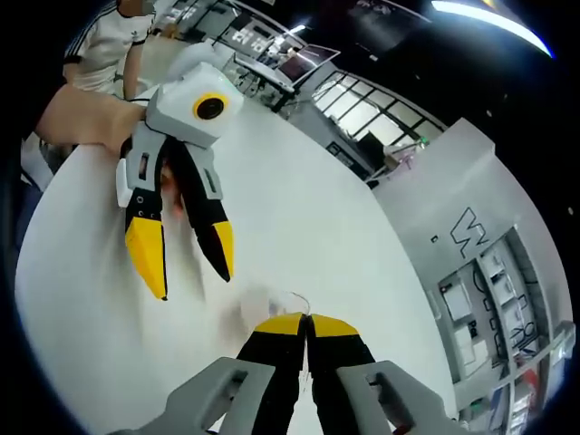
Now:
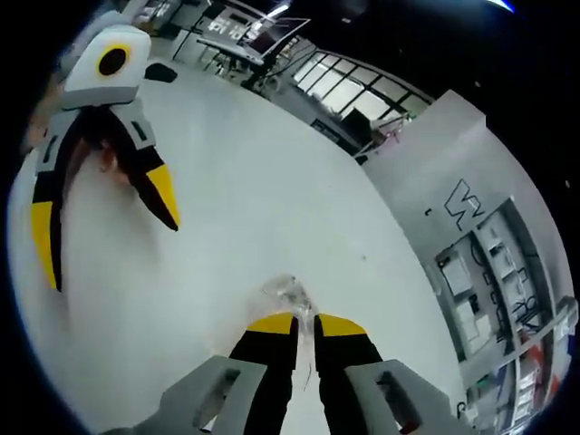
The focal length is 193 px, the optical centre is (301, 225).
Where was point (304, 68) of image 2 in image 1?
[323, 87]
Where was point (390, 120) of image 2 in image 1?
[403, 146]
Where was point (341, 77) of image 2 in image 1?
[358, 99]
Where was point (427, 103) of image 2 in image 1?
[440, 130]
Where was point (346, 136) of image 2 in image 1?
[360, 160]
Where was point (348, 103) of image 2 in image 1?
[363, 126]
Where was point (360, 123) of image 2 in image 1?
[373, 147]
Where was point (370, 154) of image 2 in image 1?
[381, 179]
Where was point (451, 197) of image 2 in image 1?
[457, 224]
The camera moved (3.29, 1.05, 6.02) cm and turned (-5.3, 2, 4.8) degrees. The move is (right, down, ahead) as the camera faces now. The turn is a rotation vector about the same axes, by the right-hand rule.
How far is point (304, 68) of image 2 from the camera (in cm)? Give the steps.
In image 1: (323, 87)
Lens distortion: too large to triangulate
Depth ≈ 410.4 cm
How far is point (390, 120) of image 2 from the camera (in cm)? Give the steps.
In image 1: (403, 146)
Lens distortion: too large to triangulate
Depth ≈ 221.2 cm
